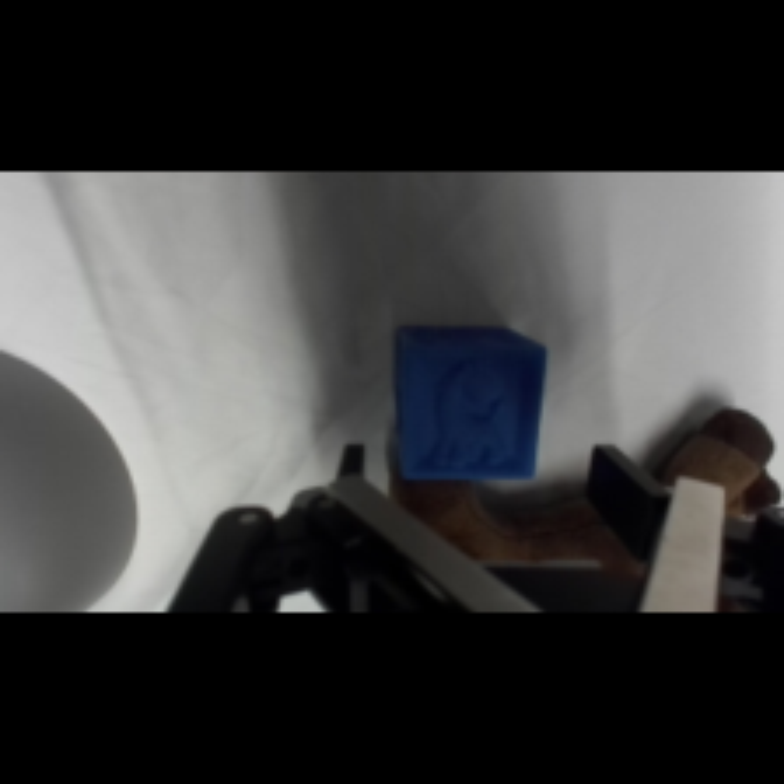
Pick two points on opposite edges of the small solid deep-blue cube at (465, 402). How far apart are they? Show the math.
True size: about 5.7 cm
Edges: (397, 402), (540, 402)
Apparent size = 540 - 397 = 143 px
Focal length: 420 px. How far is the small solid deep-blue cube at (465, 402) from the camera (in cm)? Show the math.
Distance = focal length * true size / apparent size = 420 * 5.7 / 143 = 16.7 cm
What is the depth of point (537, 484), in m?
0.23
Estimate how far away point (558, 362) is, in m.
0.21
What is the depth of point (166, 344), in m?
0.21
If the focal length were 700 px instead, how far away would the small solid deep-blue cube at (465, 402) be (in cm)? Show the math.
Distance = focal length * true size / apparent size = 700 * 5.7 / 143 = 27.9 cm
